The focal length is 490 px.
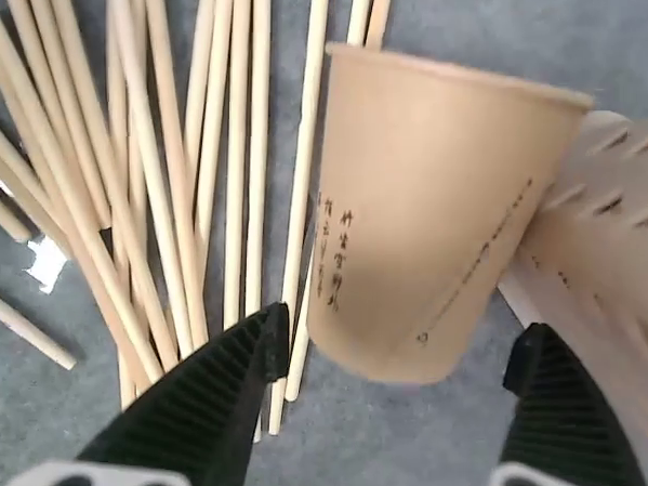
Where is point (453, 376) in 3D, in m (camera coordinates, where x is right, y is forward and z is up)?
(0.055, 0.207, -0.056)

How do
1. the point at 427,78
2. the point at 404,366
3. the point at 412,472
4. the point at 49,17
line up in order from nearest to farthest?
the point at 427,78
the point at 404,366
the point at 49,17
the point at 412,472

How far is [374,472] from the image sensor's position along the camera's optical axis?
21.6 centimetres

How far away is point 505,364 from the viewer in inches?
8.15

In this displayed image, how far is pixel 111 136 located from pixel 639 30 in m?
0.196

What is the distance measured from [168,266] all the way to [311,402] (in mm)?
82

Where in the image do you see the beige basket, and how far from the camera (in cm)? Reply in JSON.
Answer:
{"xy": [609, 251], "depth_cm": 11.4}

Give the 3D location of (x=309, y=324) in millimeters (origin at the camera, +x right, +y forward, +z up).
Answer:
(-5, 162, -27)

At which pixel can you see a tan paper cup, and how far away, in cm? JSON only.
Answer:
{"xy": [424, 218], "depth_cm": 12.3}

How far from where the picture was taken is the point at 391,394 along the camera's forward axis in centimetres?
20.8

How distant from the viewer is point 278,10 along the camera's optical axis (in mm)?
170

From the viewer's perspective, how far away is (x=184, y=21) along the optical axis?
0.553 ft

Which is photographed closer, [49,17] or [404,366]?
[404,366]

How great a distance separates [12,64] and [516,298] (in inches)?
7.83

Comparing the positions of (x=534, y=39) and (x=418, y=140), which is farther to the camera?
(x=534, y=39)

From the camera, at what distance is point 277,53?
0.173 meters

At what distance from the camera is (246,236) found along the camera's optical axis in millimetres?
190

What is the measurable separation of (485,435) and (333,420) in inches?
2.66

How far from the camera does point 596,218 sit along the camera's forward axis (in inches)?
4.83
